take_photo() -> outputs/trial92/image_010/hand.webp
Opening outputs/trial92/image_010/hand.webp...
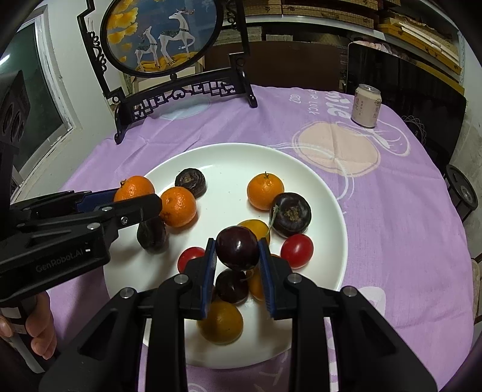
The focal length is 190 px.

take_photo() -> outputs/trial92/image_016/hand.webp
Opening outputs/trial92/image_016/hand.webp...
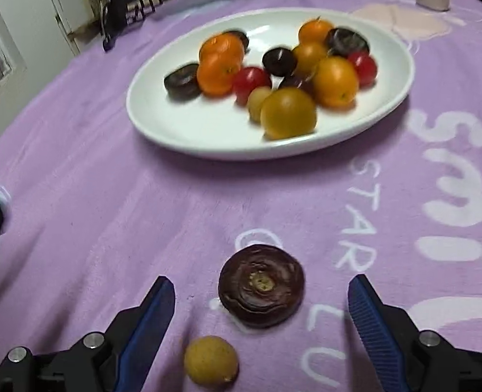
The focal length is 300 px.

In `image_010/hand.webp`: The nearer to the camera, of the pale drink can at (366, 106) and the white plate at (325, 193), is the white plate.
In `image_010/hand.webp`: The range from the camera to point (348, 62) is 25.1 inches.
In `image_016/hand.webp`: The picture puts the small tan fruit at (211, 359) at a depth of 4.3 inches.
